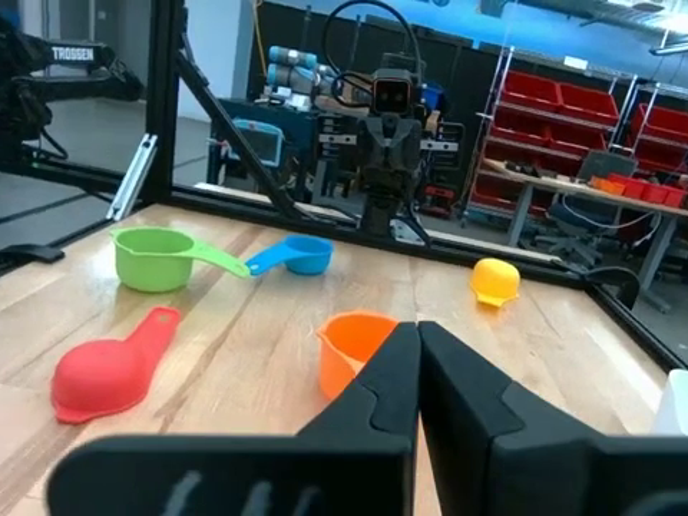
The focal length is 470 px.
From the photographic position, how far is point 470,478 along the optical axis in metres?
0.065

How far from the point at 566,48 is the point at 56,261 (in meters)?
4.965

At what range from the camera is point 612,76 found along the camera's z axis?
404.6cm

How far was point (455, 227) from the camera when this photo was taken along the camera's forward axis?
400.1cm

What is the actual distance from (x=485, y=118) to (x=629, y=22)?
1743 mm

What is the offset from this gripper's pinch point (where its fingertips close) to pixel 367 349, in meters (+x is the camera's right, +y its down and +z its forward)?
(0.005, 0.061, 0.300)

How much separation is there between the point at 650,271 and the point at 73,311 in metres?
3.897

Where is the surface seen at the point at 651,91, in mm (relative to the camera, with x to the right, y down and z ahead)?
(2795, -1519, 4047)

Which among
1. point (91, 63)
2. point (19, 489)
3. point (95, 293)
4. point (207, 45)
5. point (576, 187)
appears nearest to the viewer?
point (19, 489)

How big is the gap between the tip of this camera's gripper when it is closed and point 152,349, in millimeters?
334

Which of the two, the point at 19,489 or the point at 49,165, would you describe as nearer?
the point at 19,489

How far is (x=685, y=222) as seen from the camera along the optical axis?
10.748 ft

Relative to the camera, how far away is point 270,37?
428.3 cm

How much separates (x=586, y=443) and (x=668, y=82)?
547.0cm

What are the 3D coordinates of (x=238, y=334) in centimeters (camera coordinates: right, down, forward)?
(-9.8, 7.2, 43.9)

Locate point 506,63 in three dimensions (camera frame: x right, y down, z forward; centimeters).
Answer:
(143.8, -171.5, 402.0)

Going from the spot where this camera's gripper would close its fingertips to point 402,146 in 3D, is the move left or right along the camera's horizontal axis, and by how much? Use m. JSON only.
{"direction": "right", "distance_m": 0.051}

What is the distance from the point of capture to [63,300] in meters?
0.440

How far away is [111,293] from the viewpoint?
1.534ft

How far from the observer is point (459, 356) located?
0.084 m

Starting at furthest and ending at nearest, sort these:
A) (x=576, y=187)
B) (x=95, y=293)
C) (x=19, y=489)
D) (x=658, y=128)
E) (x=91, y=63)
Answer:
(x=658, y=128), (x=576, y=187), (x=91, y=63), (x=95, y=293), (x=19, y=489)

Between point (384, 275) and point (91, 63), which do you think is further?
point (91, 63)

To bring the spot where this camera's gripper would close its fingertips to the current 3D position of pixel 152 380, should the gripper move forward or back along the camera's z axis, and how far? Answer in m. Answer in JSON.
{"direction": "forward", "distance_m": 0.250}

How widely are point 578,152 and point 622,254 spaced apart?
0.948 metres

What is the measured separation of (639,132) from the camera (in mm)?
3969

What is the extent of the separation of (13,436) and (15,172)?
62.5cm

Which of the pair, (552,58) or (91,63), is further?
(552,58)
